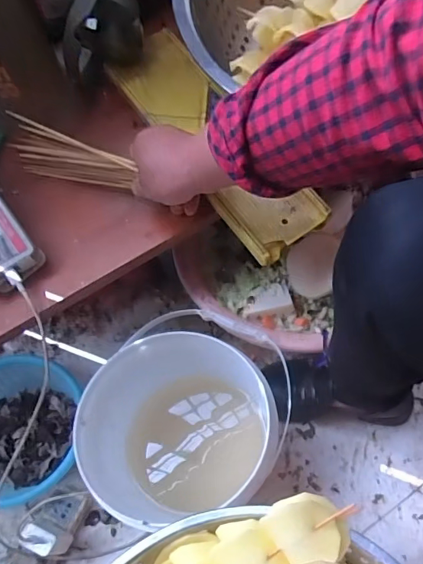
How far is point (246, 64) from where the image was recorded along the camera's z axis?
0.54 m

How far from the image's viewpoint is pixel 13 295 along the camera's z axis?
545 mm

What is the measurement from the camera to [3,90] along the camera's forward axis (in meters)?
0.57

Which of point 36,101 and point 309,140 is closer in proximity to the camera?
point 309,140

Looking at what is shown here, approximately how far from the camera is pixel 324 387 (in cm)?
61.5

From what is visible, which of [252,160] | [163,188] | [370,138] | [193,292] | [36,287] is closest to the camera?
[370,138]

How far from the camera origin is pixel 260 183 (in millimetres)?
403

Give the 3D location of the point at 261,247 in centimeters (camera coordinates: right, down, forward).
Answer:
(6.0, -3.2, 51.0)

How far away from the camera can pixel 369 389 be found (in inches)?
18.53

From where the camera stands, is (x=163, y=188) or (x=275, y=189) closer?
(x=275, y=189)

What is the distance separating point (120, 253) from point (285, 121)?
11.01 inches

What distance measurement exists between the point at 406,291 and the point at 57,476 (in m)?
0.56

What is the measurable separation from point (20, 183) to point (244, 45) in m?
0.33

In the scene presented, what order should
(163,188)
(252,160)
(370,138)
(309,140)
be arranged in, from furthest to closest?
(163,188) > (252,160) > (309,140) > (370,138)

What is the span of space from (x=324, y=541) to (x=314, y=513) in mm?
24

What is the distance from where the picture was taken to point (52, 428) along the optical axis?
699 millimetres

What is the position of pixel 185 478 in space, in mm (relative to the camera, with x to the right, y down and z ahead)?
(-37, 283, 600)

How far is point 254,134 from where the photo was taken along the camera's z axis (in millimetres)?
373

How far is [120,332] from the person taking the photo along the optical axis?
796 mm

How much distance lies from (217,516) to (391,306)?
0.753 feet

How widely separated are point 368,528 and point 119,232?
525 mm

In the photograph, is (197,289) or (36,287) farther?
(197,289)

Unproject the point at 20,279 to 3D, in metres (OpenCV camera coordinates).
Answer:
(-0.201, 0.008, 0.537)
